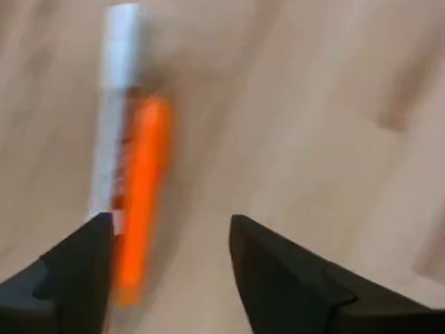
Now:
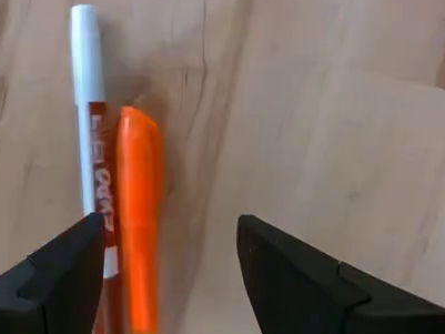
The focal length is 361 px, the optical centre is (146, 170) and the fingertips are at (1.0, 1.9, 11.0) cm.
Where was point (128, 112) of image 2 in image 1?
[153, 100]
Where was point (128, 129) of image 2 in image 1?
[149, 114]
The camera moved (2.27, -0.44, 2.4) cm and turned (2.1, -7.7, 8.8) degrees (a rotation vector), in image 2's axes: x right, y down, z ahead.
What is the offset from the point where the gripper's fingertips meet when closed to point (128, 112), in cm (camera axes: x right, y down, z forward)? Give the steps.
In image 1: (153, 100)
Lens distortion: small
Corrected for the turn = (153, 100) rotated by (-2.1, 7.7, -8.8) degrees = (192, 109)
Shift in x = 192 - 128 = 64 px
Pixels from centre = 192 - 146 = 46 px
Depth = (focal length * move right - pixels from centre * move ahead) / shift = (361 * 2.27 - 46 * 2.4) / 64 = (819.47 - 110.4) / 64 = 709.07 / 64 = 11.1 cm
Right of the camera = (x - centre x) * depth / focal length = (128 - 146) * 11.1 / 361 = -0.6 cm
Down from the camera = (y - centre y) * depth / focal length = (112 - 170) * 11.1 / 361 = -1.8 cm
From the fingertips = (right, down, depth) - fingertips = (-0.6, -1.8, 11.1) - (1.0, 1.9, 11.0) = (-1.6, -3.7, 0.1) cm
Between the fingers? no
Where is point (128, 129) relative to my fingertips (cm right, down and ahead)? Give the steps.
In image 1: (149, 114)
Lens distortion: small
Corrected for the turn = (149, 114) rotated by (-2.1, 7.7, -8.8) degrees = (190, 123)
Shift in x = 190 - 128 = 62 px
Pixels from centre = 190 - 146 = 44 px
Depth = (focal length * move right - pixels from centre * move ahead) / shift = (361 * 2.27 - 44 * 2.4) / 62 = (819.47 - 105.6) / 62 = 713.87 / 62 = 11.5 cm
Right of the camera = (x - centre x) * depth / focal length = (128 - 146) * 11.5 / 361 = -0.6 cm
Down from the camera = (y - centre y) * depth / focal length = (129 - 170) * 11.5 / 361 = -1.3 cm
From the fingertips = (right, down, depth) - fingertips = (-0.6, -1.3, 11.5) - (1.0, 1.9, 11.0) = (-1.6, -3.2, 0.5) cm
Between the fingers? no
